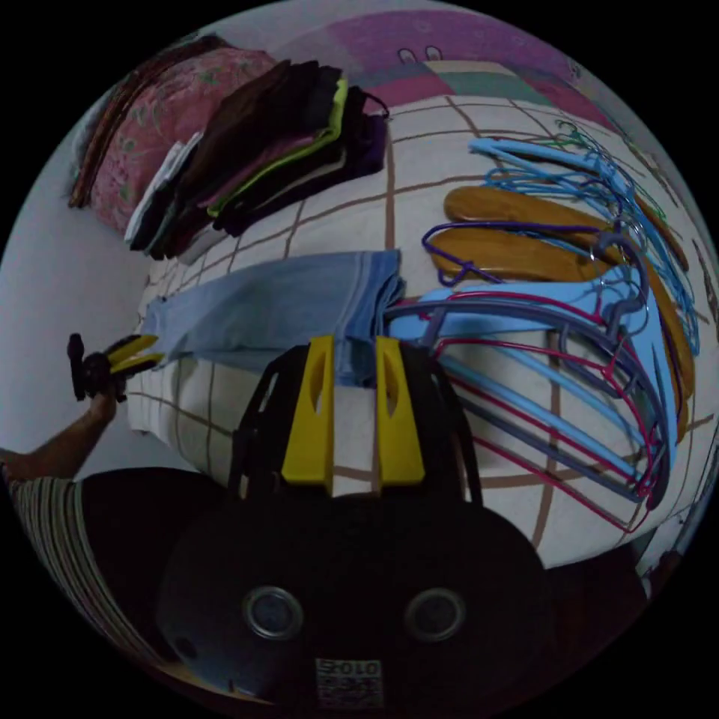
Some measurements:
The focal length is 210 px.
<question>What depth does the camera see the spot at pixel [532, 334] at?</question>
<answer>Maybe 20.5 centimetres.</answer>
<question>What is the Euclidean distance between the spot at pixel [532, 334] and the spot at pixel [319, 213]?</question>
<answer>Somewhere around 44.8 centimetres.</answer>
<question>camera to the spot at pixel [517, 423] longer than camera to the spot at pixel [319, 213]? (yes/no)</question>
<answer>no</answer>
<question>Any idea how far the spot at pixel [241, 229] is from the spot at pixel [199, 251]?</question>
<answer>Somewhere around 27.4 centimetres.</answer>
